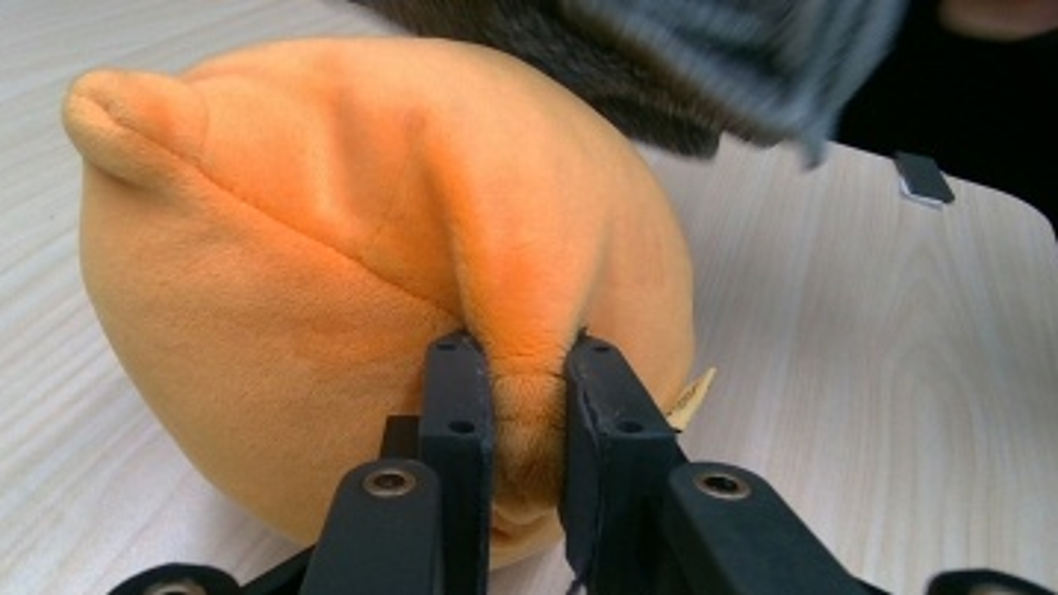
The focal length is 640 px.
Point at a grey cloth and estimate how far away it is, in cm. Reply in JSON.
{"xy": [694, 69], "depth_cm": 15.9}
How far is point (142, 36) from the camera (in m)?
0.379
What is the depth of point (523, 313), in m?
0.096
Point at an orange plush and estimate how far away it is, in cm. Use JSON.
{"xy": [363, 195], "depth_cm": 9.7}
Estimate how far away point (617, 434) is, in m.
0.075
